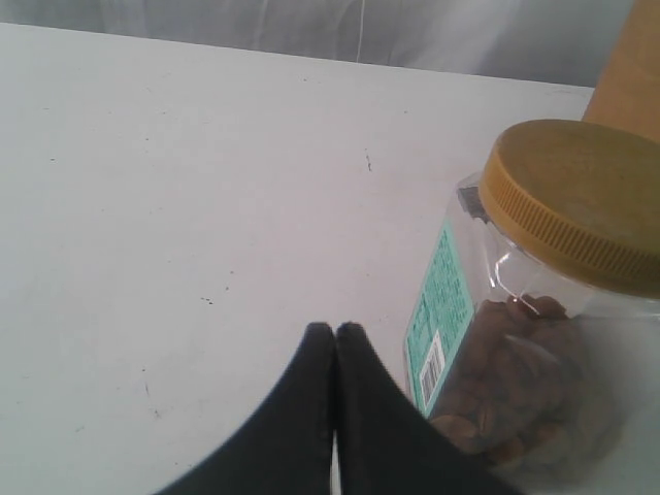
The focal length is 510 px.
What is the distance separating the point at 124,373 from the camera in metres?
0.277

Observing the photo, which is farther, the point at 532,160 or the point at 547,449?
the point at 547,449

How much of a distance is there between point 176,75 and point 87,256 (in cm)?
31.0

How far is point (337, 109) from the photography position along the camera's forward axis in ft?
1.869

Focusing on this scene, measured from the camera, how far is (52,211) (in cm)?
37.2

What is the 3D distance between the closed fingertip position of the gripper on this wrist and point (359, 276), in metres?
0.242

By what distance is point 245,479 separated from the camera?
0.201ft

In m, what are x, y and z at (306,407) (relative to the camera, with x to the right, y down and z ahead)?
(-0.003, 0.029, 0.080)

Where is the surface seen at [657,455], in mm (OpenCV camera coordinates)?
(161, 113, 250)

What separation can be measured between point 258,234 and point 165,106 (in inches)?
8.78

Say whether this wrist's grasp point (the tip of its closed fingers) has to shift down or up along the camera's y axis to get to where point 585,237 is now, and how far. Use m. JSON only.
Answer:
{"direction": "up", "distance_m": 0.028}

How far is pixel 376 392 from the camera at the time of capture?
8.5 cm

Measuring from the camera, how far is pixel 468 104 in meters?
0.628

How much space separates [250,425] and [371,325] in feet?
0.838

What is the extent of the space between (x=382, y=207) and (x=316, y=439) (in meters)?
0.366

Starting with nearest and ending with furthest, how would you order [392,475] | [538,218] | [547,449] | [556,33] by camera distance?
[392,475] < [538,218] < [547,449] < [556,33]

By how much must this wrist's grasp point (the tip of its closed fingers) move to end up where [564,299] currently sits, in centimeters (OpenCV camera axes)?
(8.0, -0.6, 5.7)

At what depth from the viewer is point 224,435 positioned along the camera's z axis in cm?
25.7

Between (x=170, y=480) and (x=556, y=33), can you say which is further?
(x=556, y=33)

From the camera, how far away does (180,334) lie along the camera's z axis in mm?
302

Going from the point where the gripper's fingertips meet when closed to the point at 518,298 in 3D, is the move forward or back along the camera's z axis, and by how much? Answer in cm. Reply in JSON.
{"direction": "forward", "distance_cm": 6.3}

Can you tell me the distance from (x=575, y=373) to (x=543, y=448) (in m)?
0.053

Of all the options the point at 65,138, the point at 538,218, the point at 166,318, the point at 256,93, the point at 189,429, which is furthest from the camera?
the point at 256,93

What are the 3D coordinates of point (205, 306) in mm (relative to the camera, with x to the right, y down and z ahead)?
(-78, 52, 320)

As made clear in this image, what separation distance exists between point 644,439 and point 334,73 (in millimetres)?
529

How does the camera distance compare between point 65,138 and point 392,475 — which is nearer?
point 392,475

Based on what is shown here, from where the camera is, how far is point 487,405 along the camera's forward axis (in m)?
0.217
